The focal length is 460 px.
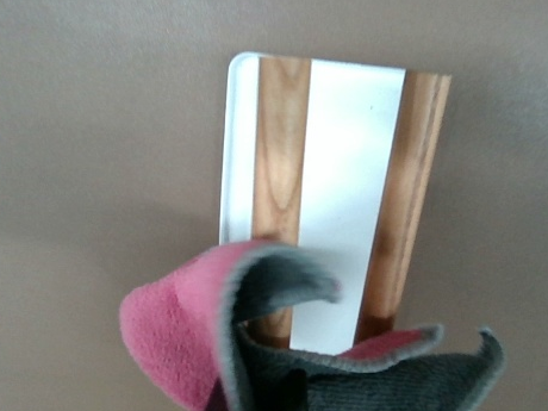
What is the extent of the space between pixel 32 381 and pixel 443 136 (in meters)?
0.31

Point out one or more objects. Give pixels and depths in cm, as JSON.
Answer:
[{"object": "tray", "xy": [350, 173], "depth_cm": 19.7}, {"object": "cloth", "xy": [182, 331], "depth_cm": 16.5}]

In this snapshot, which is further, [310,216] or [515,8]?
[515,8]

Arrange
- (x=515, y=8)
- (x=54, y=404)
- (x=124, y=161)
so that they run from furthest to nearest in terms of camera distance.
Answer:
(x=54, y=404), (x=124, y=161), (x=515, y=8)

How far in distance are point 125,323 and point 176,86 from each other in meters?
0.12

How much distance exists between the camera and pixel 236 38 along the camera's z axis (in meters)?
0.24

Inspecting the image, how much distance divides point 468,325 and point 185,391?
0.630ft

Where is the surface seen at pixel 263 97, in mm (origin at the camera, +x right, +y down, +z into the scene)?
(-3, -35, 151)

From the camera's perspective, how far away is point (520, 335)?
280mm

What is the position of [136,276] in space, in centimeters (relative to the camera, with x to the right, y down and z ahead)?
(-8.4, 4.4, 28.2)

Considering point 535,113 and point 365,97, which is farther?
point 535,113

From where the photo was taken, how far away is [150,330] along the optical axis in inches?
6.97

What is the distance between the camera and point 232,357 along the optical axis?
126 mm

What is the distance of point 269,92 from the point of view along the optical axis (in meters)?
0.15

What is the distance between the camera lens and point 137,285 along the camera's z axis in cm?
28.3

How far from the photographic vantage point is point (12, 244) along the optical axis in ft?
0.92

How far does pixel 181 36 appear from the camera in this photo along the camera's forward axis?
241mm

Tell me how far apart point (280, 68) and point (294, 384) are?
9.9 cm
